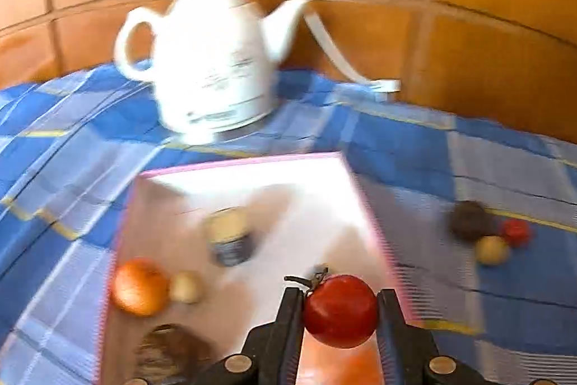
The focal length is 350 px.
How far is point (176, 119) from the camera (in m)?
0.361
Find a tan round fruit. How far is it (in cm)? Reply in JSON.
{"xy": [491, 251], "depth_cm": 26.6}
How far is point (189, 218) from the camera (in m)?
0.278
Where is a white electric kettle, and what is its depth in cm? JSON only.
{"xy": [217, 53], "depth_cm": 31.7}
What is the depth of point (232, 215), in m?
0.246
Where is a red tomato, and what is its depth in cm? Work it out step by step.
Pixel: (341, 308)
Endpoints: (303, 311), (377, 311)
Apparent size = 377 - 303 = 74 px
Physical size: about 2.4 cm
Distance = focal length * physical size / apparent size = 350 * 2.4 / 74 = 11.4 cm
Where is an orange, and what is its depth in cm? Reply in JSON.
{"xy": [139, 288], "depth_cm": 18.6}
